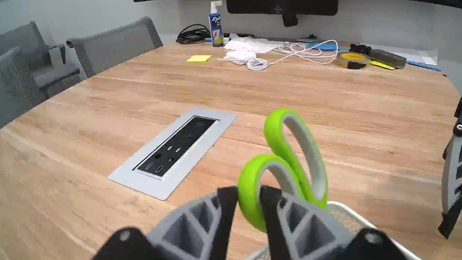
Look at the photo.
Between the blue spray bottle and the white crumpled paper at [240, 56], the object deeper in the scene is the blue spray bottle.
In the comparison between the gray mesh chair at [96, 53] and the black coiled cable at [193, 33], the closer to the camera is the gray mesh chair.
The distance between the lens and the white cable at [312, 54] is 861 mm.
